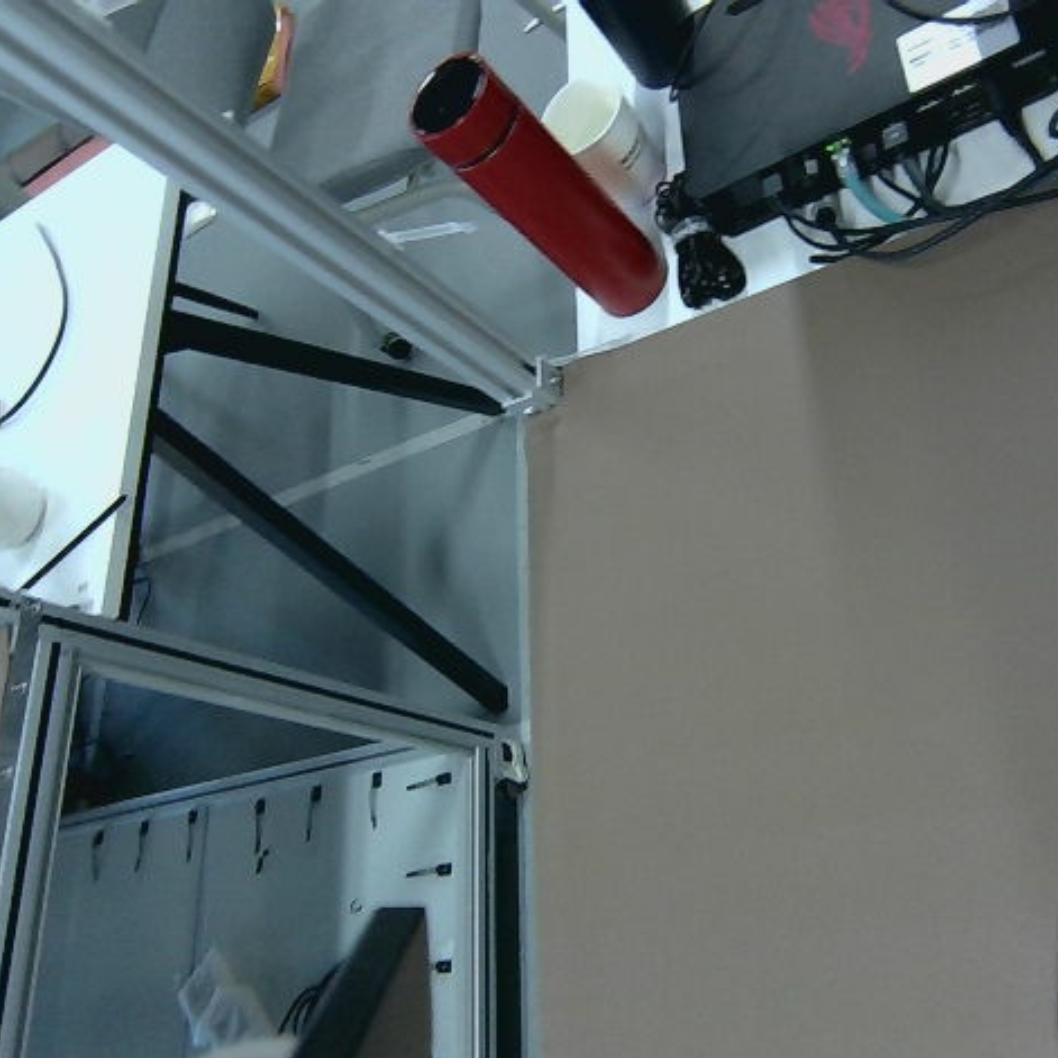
Prompt: the red bottle near (535, 183) how wide
A) 3cm
B) 9cm
C) 4cm
D) 6cm
Response: D)

Prompt: Roughly how long would you say the red bottle near (535, 183) is?
A) 36cm
B) 21cm
Response: B)

